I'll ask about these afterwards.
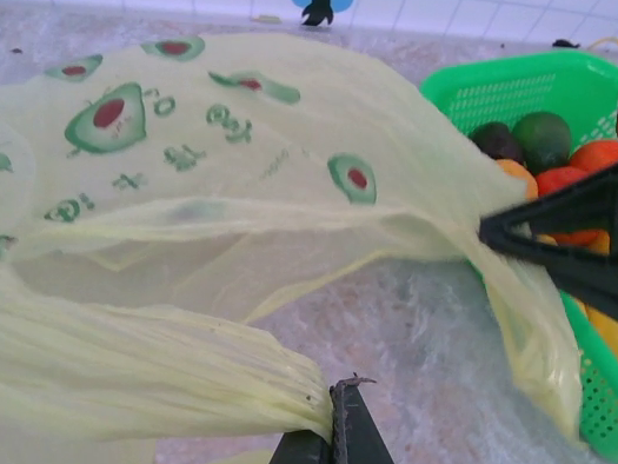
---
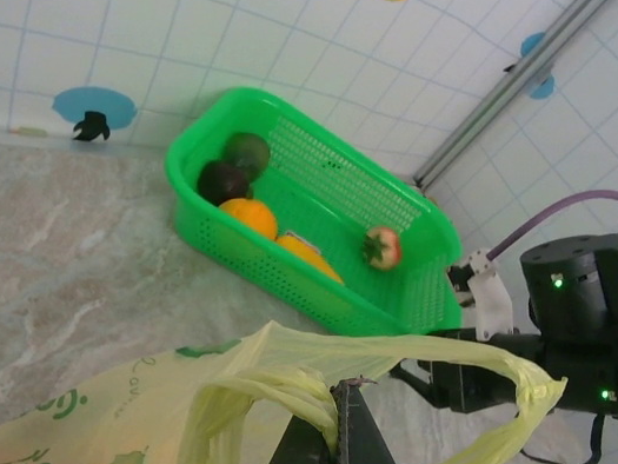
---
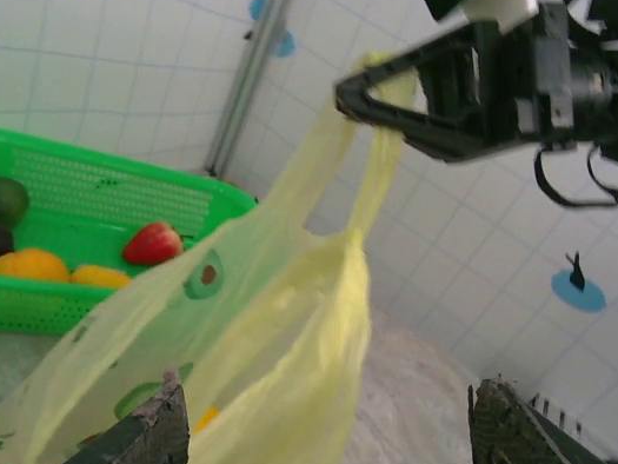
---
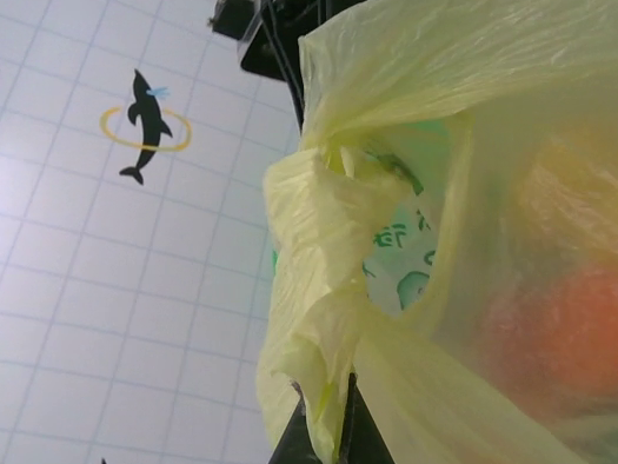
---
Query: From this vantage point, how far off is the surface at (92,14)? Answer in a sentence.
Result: The distance between the lens and the surface at (92,14) is 0.722 m.
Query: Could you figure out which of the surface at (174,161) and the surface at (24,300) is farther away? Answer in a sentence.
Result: Seen from the camera, of the surface at (174,161) and the surface at (24,300) the further one is the surface at (174,161).
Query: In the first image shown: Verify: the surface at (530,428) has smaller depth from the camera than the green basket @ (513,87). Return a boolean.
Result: True
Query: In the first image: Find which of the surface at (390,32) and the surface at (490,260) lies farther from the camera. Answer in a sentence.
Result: Depth comparison of the surface at (390,32) and the surface at (490,260): the farther is the surface at (390,32).
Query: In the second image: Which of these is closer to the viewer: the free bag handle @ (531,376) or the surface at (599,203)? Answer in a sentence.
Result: Between the free bag handle @ (531,376) and the surface at (599,203), the one more in the foreground is the free bag handle @ (531,376).
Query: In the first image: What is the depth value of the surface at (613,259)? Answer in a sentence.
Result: The camera sees the surface at (613,259) at a depth of 0.190 m.
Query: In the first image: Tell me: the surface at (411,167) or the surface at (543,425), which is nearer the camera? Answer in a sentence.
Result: The surface at (411,167) and the surface at (543,425) differ in depth, and the closer of them is the surface at (411,167).
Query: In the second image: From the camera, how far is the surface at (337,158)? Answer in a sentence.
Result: The surface at (337,158) appears at a camera distance of 0.654 m.
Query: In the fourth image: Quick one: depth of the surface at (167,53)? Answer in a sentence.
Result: The image puts the surface at (167,53) at a depth of 0.749 m.
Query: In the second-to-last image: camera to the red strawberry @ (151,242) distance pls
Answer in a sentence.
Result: The distance between the lens and the red strawberry @ (151,242) is 0.586 m.
